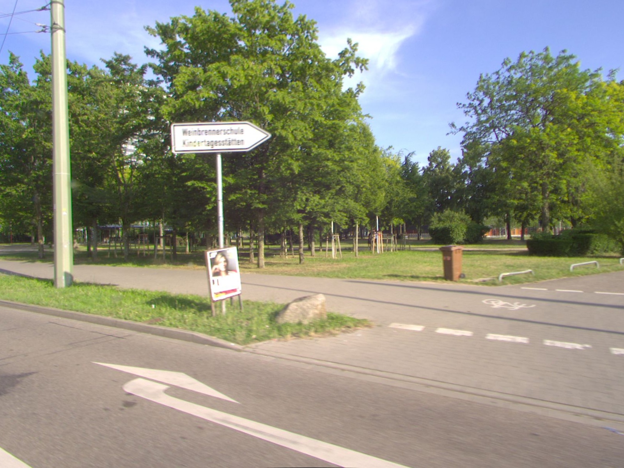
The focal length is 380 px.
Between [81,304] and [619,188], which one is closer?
[81,304]

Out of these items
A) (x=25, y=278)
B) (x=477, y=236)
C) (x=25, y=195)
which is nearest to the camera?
(x=25, y=278)

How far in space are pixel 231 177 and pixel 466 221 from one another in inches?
1237

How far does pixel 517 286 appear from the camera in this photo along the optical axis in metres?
9.56

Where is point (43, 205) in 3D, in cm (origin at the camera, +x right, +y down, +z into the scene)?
(-1945, -200, 2769)

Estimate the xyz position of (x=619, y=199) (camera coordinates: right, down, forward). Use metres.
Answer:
(14.38, -1.54, 18.02)

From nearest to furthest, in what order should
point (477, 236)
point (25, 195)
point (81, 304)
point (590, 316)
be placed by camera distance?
point (590, 316) < point (81, 304) < point (25, 195) < point (477, 236)

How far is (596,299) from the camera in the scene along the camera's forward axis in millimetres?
7551

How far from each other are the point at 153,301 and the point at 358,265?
9.79 meters

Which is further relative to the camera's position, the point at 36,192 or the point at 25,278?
the point at 36,192

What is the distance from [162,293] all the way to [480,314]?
684 cm

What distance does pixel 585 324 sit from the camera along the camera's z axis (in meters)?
5.85

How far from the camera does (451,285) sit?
981 cm

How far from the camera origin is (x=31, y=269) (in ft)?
53.1

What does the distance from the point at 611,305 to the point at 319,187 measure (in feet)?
30.0

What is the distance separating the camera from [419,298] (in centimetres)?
812

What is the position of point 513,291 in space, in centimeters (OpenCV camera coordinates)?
(449, 123, 856)

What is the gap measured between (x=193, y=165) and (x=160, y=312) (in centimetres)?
993

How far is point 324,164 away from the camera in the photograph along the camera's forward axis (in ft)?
45.7

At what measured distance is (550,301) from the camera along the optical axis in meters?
7.54

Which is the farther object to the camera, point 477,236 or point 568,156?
point 477,236

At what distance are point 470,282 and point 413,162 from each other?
21.4 m

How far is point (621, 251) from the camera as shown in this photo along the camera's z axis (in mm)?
23626
